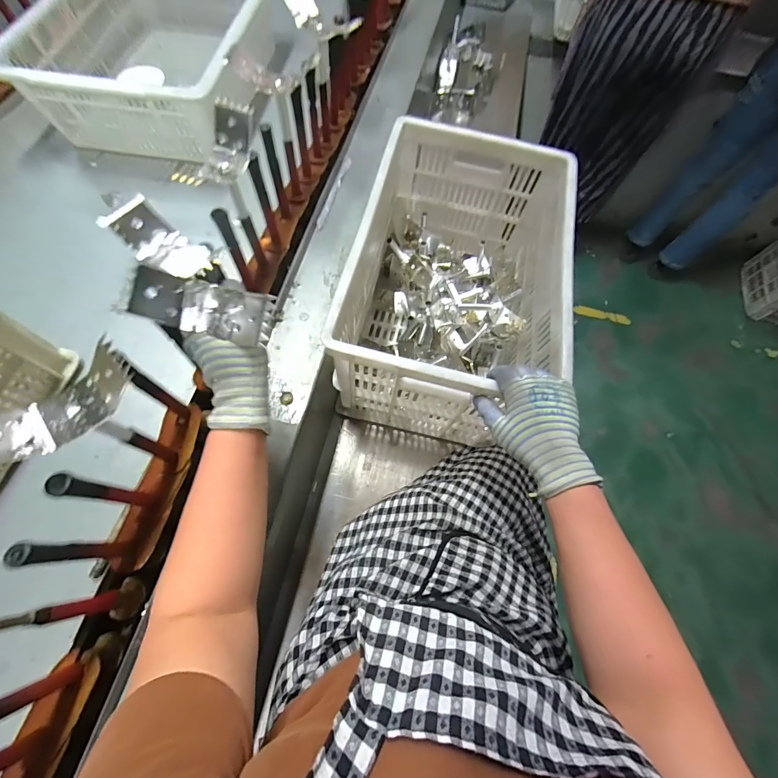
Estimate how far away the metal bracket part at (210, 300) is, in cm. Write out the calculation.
Opposite edges: (129, 293), (277, 320)
Actual size ≈ 13.5 cm
Size in pixels = √((277 - 129)² + (320 - 293)²) = 150 px
Focal length ≈ 360 px
Depth = focal length × actual size / size in pixels = 360 × 13.5 / 150 = 32.4 cm
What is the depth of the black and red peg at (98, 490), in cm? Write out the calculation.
Opposite edges: (44, 485), (152, 496)
Actual size ≈ 10.7 cm
Size in pixels = √((152 - 44)² + (496 - 485)²) = 109 px
Depth = focal length × actual size / size in pixels = 360 × 10.7 / 109 = 35.3 cm
